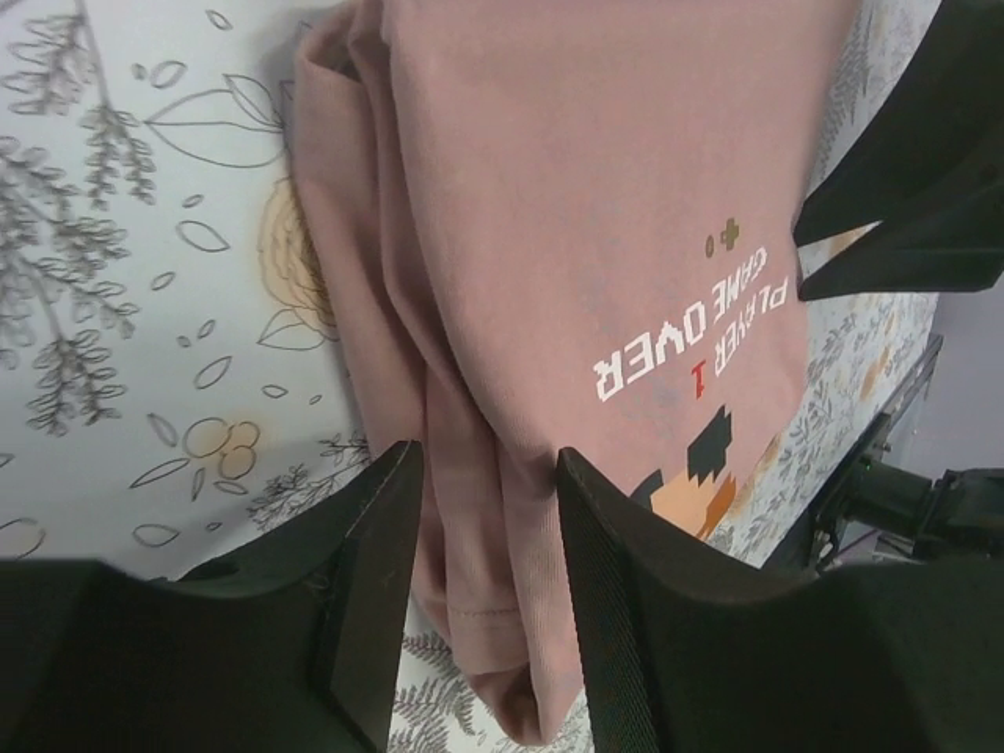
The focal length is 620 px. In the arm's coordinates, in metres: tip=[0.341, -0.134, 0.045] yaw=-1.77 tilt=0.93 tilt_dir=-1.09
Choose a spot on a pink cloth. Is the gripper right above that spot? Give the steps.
Pink cloth: at (552, 192)
Spot straight below the gripper: (476, 453)
Gap right in the image ≈ 0.023 m
Gap up in the image ≈ 0.061 m
Image right, in the arm's axes = (cos(yaw), sin(yaw)) = (cos(-1.77), sin(-1.77)) = (-0.198, -0.980)
Image up, in the arm's axes = (-sin(yaw), cos(yaw)) = (0.980, -0.198)
Move = gap right × image right + gap up × image up = 0.023 × (-0.198, -0.980) + 0.061 × (0.980, -0.198) = (0.055, -0.035) m
New position = tip + move = (0.341, -0.134) + (0.055, -0.035) = (0.396, -0.169) m
Length of the move = √(0.055² + (-0.035)²) = 0.065 m
Lined up (within 0.02 m)? 0.065 ≥ 0.02, so no
